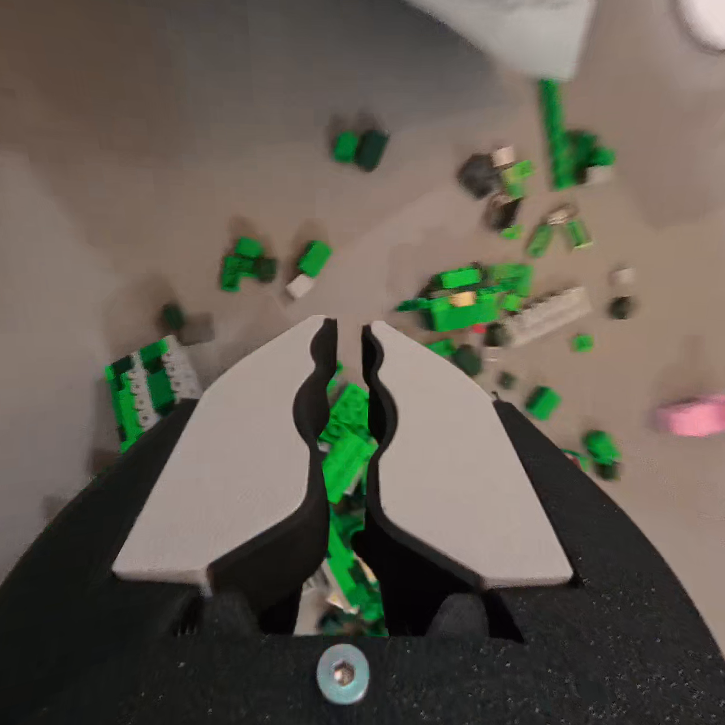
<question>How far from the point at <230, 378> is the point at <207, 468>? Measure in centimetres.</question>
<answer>Approximately 2.6 centimeters.</answer>
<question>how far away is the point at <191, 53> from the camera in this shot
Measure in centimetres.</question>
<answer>Approximately 20.0 centimeters.</answer>
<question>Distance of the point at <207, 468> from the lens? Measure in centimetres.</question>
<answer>Approximately 7.7 centimeters.</answer>
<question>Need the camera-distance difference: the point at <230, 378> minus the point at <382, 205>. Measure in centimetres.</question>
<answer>Approximately -12.6 centimeters.</answer>
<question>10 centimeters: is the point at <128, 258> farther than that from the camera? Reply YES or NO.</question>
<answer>YES.</answer>
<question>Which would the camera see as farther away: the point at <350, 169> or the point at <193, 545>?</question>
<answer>The point at <350, 169>.</answer>
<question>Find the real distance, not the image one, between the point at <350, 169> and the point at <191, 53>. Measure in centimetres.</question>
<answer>Approximately 8.6 centimeters.</answer>
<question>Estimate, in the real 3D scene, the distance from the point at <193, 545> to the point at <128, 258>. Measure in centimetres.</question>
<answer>Approximately 17.8 centimeters.</answer>
